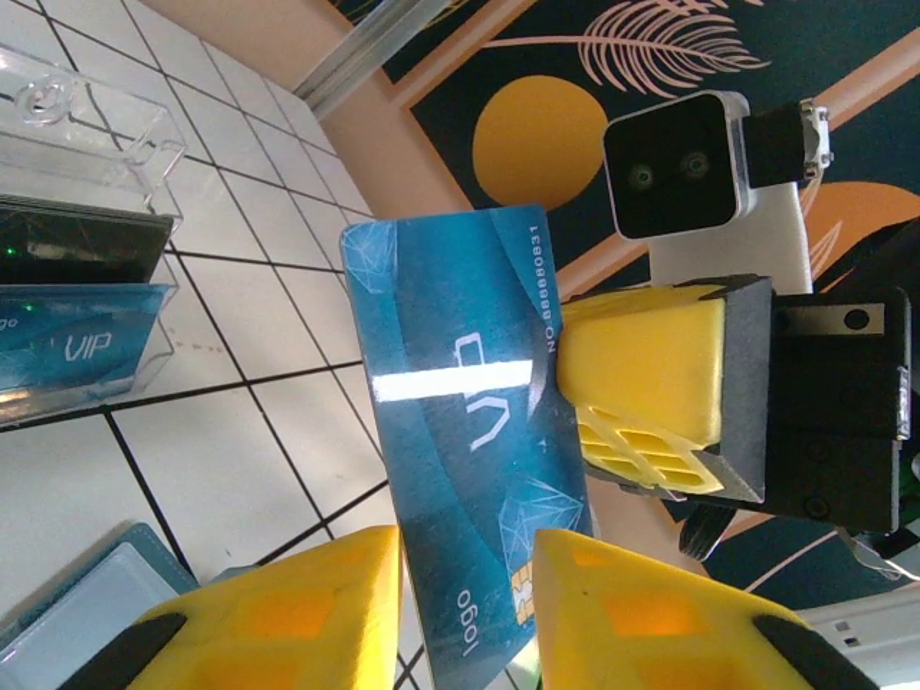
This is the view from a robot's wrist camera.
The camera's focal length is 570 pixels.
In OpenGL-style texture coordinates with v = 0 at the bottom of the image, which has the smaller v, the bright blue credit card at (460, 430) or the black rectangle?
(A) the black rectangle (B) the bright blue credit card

B

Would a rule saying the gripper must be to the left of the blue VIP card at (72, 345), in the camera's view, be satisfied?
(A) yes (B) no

B

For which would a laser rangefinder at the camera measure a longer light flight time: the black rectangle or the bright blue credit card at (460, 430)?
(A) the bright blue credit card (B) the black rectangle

B

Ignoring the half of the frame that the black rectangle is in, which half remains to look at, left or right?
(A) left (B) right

B

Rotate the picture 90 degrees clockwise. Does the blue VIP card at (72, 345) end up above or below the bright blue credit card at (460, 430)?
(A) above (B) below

A

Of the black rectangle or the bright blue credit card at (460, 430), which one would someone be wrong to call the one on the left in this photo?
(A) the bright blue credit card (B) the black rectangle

A

